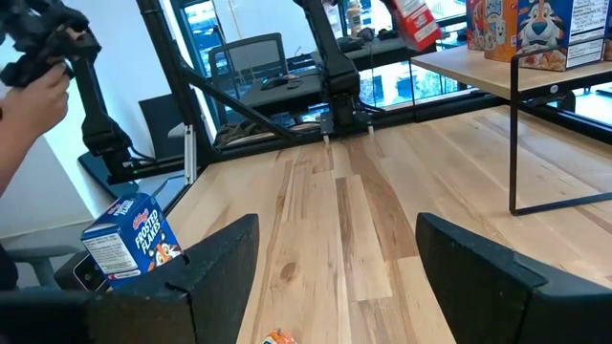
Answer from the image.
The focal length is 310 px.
(1) Pushing it away from the image centre, which direction does the orange box near (509, 20) go: right or left?
Solution: Right.
(2) Which vertical edge of the frame is not the closest one to the blue cereal box near (130, 243), right or left?
Solution: Right.
